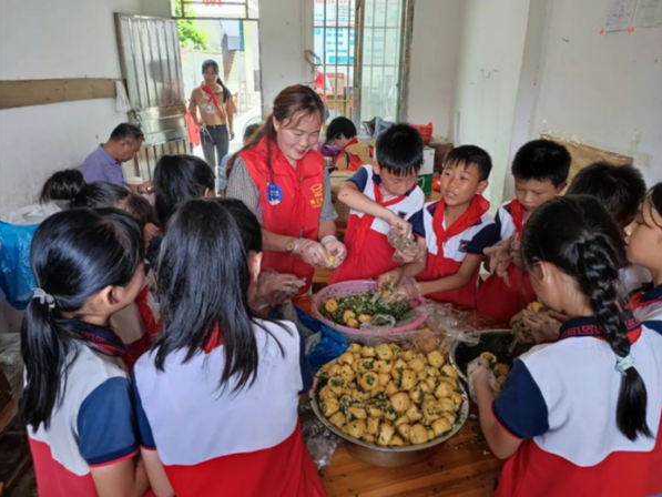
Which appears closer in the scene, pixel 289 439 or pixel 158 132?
pixel 289 439

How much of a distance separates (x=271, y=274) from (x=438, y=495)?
2.88ft

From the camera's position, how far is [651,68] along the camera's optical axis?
97.5 inches

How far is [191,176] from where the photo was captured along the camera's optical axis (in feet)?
6.09

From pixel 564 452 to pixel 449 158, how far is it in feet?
4.50

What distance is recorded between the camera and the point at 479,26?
17.2 feet

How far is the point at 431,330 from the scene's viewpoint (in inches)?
63.0

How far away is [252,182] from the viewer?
1.80 m

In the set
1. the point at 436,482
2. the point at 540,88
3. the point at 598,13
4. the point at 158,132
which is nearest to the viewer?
the point at 436,482

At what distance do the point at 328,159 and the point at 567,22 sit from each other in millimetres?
2191

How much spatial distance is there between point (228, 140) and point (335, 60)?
204cm

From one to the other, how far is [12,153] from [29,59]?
2.96 ft

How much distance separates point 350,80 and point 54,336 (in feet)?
20.2

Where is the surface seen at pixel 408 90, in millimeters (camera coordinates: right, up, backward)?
(1136, 2314, -6392)

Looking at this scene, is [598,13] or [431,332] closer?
[431,332]

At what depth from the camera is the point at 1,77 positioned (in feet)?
10.5

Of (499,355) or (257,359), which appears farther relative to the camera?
(499,355)

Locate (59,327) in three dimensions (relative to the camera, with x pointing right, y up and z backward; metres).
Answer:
(-0.58, -0.17, -0.93)

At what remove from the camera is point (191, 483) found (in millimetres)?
956

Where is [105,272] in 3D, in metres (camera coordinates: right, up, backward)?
(-0.49, -0.05, -0.96)

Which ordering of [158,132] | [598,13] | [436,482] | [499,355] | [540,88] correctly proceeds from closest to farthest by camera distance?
[436,482], [499,355], [598,13], [540,88], [158,132]

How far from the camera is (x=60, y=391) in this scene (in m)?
0.90

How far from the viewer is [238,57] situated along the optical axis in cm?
1305
